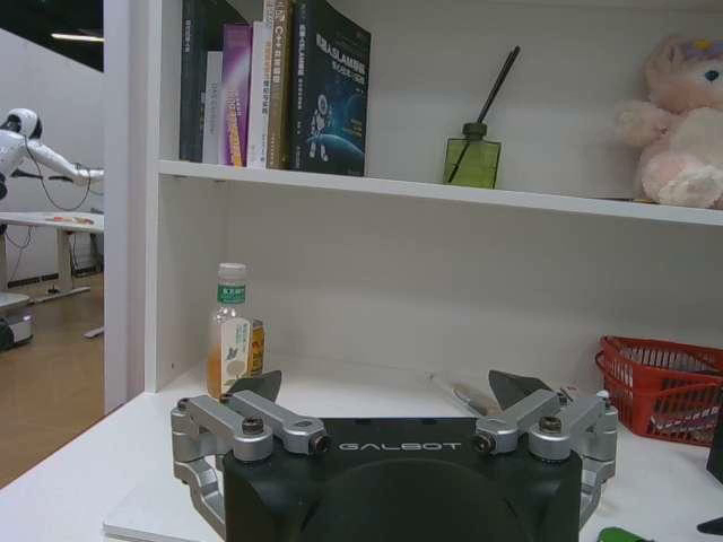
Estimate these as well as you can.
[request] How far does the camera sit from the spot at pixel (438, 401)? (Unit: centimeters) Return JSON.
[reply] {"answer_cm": 71.7}
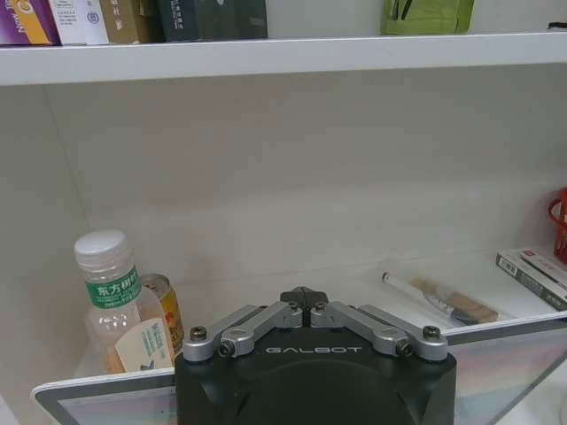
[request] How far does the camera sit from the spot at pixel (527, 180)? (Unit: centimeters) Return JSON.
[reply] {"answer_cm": 52.1}
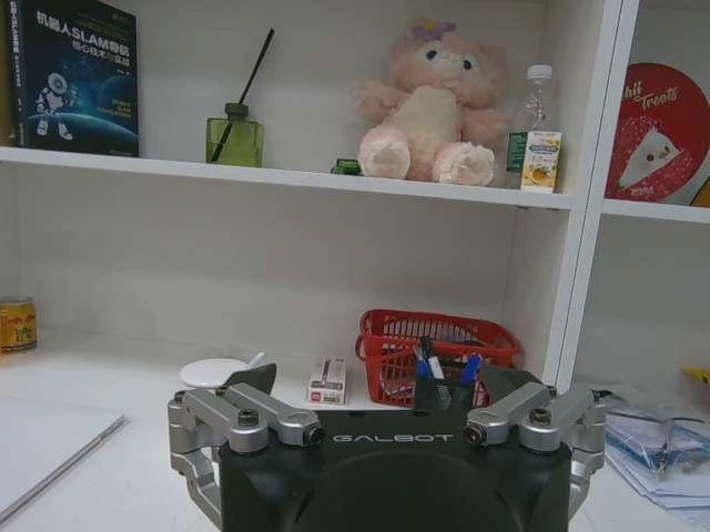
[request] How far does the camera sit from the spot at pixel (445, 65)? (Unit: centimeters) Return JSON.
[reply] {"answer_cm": 63.9}
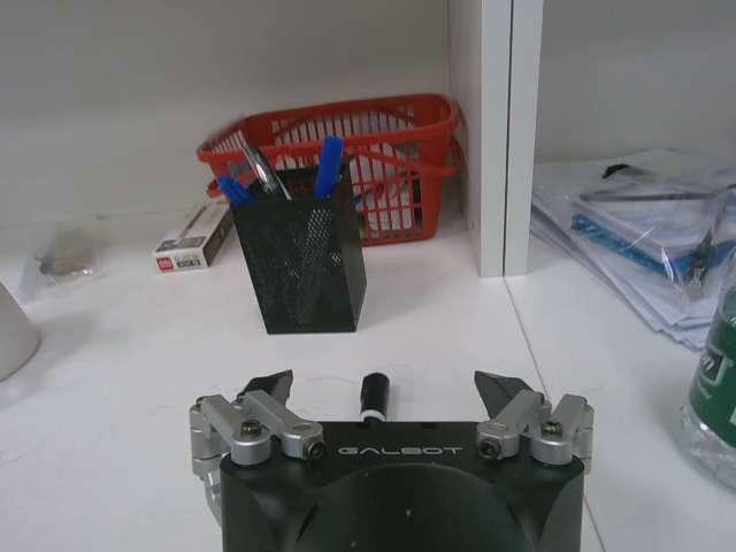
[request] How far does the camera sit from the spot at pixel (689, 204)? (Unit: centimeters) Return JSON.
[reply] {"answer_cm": 33.7}
